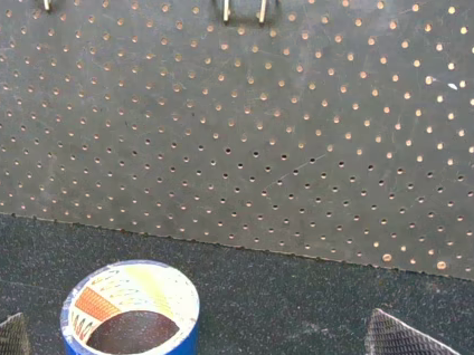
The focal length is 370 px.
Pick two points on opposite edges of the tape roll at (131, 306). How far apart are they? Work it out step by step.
Physical size: about 8.1 cm
Edges: (62, 331), (196, 329)
Size in the image = sqrt((196 - 62)^2 + (331 - 329)^2) = 134 px
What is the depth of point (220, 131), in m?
0.333
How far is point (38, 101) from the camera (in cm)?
35.2
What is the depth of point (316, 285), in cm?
34.0
